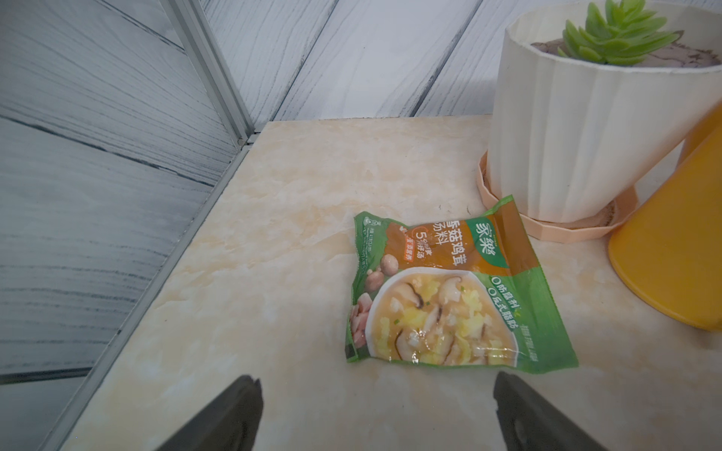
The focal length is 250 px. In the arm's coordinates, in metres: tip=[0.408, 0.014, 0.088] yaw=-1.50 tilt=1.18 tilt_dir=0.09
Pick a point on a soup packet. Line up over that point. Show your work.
Soup packet: pixel (449, 289)
Going straight down, the gripper lands at: (378, 417)
Error right in the image: about 0.055 m
Error up in the image: about 0.070 m
Image right, in the arm's axes = (cos(yaw), sin(yaw)) = (cos(-1.50), sin(-1.50)) = (0.071, -0.997)
Image up, in the arm's axes = (-sin(yaw), cos(yaw)) = (0.997, 0.071)
Move = error right * image right + error up * image up = 0.055 * (0.071, -0.997) + 0.070 * (0.997, 0.071) = (0.074, -0.050) m
Target = tip + move = (0.408, 0.014) + (0.074, -0.050) = (0.482, -0.036) m
Length of the move = sqrt(0.074^2 + (-0.050)^2) = 0.089 m
Lined up already (within 0.02 m)? 0.089 >= 0.02, so no
